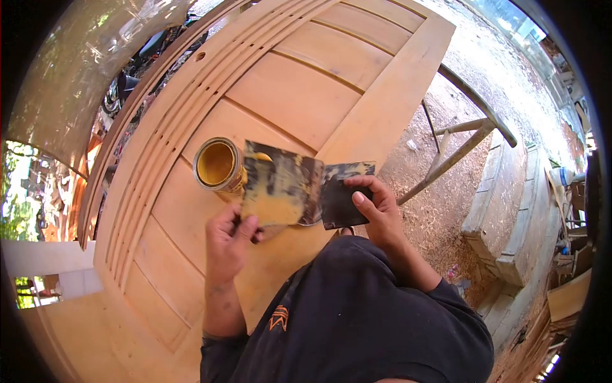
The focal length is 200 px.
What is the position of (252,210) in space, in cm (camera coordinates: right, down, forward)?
(-6.3, 1.5, 25.0)

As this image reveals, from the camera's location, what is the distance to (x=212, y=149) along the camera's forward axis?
0.399 meters

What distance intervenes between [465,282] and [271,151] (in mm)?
1930

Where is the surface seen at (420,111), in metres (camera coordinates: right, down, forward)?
(1.008, -0.742, 1.313)

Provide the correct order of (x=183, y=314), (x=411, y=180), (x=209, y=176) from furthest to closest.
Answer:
(x=411, y=180)
(x=183, y=314)
(x=209, y=176)

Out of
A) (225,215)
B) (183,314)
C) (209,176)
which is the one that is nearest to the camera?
(225,215)

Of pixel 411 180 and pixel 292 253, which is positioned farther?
pixel 411 180

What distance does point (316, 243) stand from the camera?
42.6cm

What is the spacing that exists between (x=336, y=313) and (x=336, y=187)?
0.179m

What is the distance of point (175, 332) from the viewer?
1.491 feet

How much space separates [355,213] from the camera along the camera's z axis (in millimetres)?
295

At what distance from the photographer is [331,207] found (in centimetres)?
29.2

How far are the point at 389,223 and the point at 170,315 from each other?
67.9cm

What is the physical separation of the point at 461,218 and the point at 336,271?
153.6 centimetres

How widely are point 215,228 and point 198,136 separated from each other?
383mm

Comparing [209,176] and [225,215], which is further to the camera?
[209,176]

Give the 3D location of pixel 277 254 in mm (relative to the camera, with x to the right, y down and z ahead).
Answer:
(-53, 126, 438)

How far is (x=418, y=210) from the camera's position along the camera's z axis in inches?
49.52

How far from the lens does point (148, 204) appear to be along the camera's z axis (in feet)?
1.615

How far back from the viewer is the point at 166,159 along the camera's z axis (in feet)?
1.621

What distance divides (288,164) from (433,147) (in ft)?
5.167

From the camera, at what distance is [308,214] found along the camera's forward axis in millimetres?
263

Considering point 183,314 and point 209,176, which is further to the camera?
point 183,314
